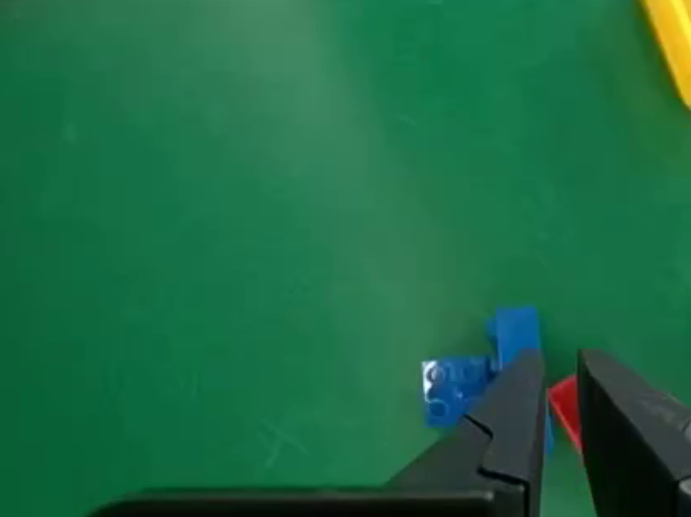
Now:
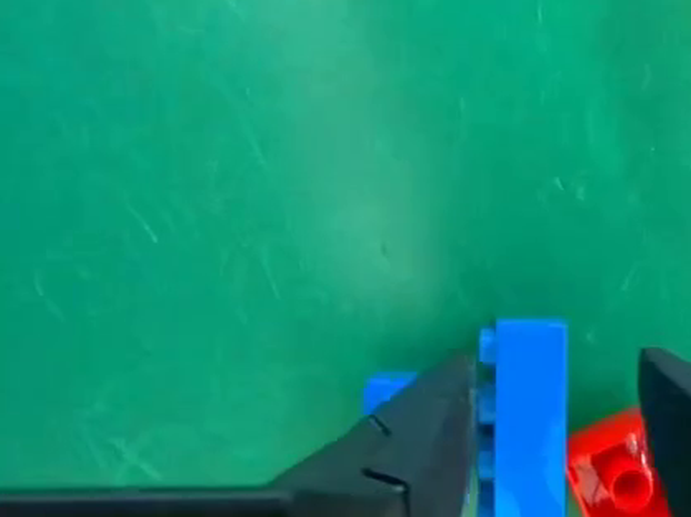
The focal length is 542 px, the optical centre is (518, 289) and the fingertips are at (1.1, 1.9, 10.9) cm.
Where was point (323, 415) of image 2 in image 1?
[395, 388]
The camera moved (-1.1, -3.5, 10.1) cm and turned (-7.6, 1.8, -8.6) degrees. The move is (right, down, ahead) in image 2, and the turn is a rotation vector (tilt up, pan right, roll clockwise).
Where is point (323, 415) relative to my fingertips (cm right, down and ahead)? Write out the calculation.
Same point in image 1: (395, 388)
Lens distortion: small
Without the rotation = (395, 388) rotated by (7.6, -1.8, 8.6) degrees = (371, 295)
Disparity in y = 295 − 415 = -120 px
Pixels from centre = 295 − 289 = 6 px
Depth = (focal length × move down − pixels from centre × move ahead) ÷ disparity = (542 × (-3.5) − 6 × 10.1) ÷ (-120) = (-1897 − 60.6) ÷ (-120) = -1957.6 ÷ (-120) = 16.3 cm
Right of the camera = (x − centre x) × depth ÷ focal length = (323 − 518) × 16.3 ÷ 542 = -5.9 cm
Down from the camera = (y − centre y) × depth ÷ focal length = (415 − 289) × 16.3 ÷ 542 = 3.8 cm
From the fingertips = (right, down, depth) − fingertips = (-5.9, 3.8, 16.3) − (1.1, 1.9, 10.9) = (-7.0, 1.9, 5.4) cm
If I closed now, would that point be between the fingertips? no
